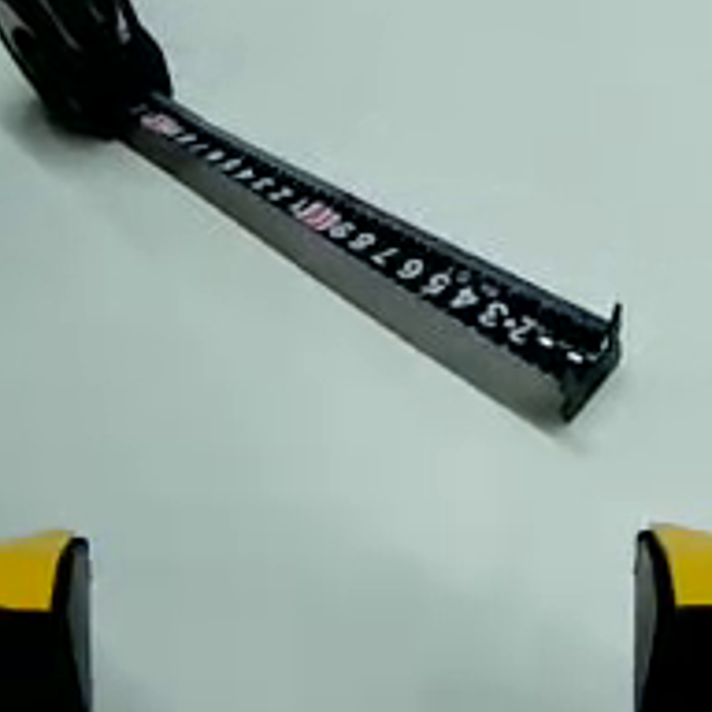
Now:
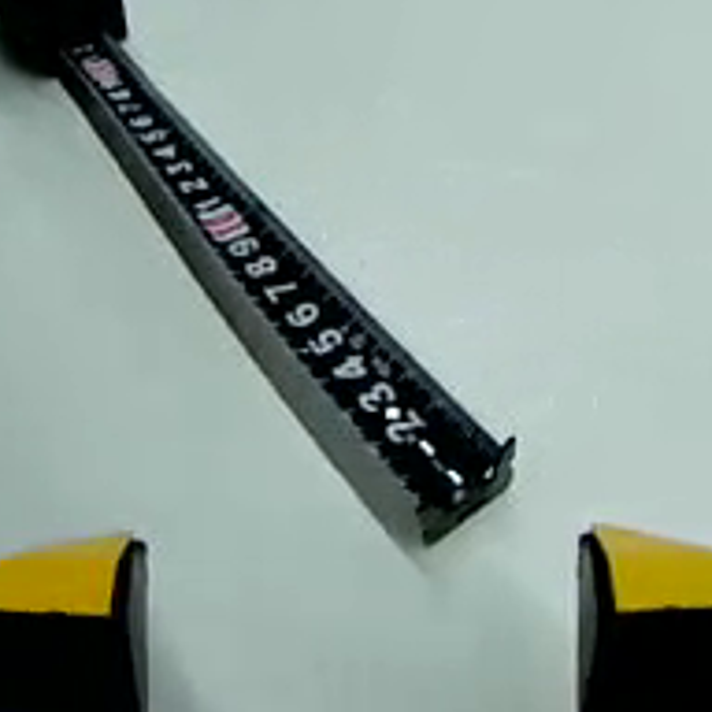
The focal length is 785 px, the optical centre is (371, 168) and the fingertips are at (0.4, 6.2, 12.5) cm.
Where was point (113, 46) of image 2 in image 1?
[165, 101]
